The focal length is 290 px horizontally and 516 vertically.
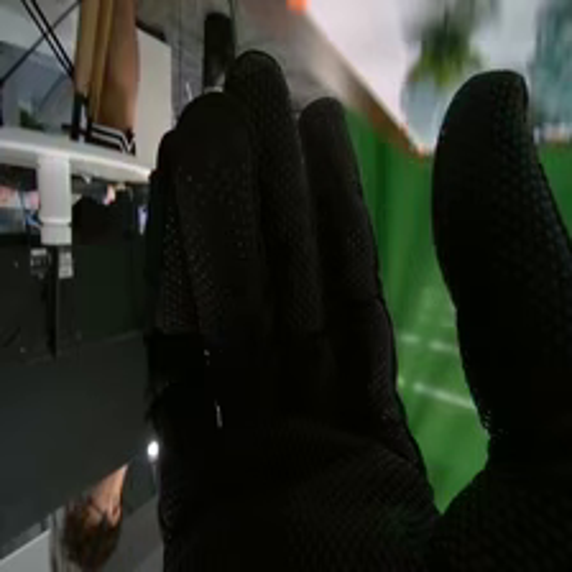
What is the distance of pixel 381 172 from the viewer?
134.8 centimetres

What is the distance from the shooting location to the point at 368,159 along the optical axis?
4.516 feet

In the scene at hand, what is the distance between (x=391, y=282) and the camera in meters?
1.34

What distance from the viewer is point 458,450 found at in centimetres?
122.0

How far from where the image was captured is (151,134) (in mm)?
1910

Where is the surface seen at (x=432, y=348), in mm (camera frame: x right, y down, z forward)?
(632, 160, 1262)

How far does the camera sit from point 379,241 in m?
1.37

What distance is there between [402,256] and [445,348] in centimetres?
28.7

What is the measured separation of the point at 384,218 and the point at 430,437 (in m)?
0.59

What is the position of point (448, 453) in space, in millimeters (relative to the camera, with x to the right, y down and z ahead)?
(690, 413, 1240)

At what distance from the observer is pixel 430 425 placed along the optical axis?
1.27 m

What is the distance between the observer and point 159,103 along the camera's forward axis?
195.9 centimetres

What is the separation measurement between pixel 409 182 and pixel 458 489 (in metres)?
0.78

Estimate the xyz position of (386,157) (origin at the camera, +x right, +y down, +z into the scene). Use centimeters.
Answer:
(45.4, -33.1, 133.4)

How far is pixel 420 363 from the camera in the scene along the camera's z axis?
128.9 centimetres
